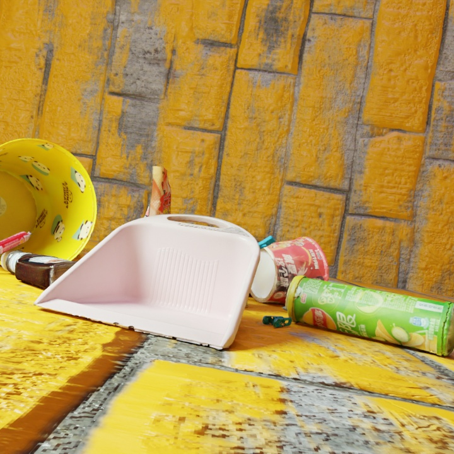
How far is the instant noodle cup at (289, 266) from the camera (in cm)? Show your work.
Edge pixels: (253, 278), (328, 278)
Physical size ≈ 14.4 cm
Apparent size = 328 - 253 = 75 px
Focal length ≈ 580 px
Depth = focal length × physical size / apparent size = 580 × 14.4 / 75 = 111.4 cm
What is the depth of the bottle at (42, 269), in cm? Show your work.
Edge pixels: (1, 256), (67, 270)
Physical size ≈ 10.1 cm
Apparent size = √((67 - 1)² + (270 - 256)²) = 67 px
Depth = focal length × physical size / apparent size = 580 × 10.1 / 67 = 87.4 cm
